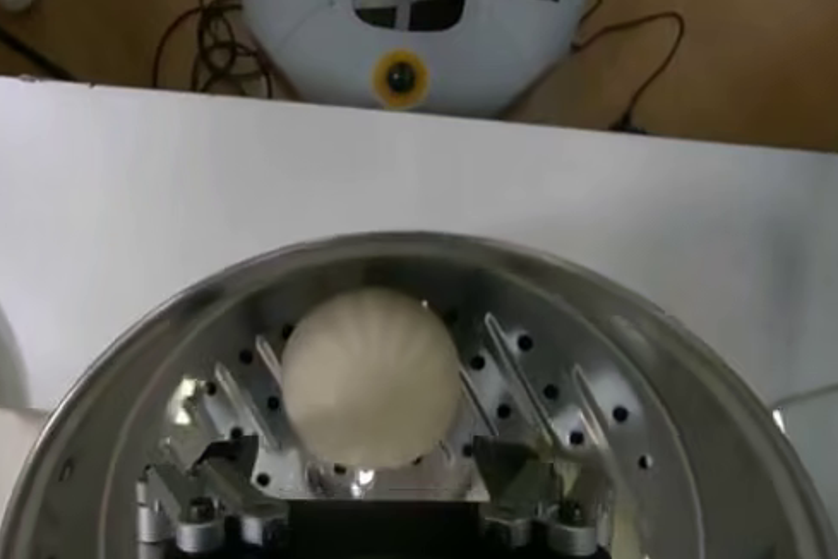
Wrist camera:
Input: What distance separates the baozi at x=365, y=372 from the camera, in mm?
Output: 215
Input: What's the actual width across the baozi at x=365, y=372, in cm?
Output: 7.4
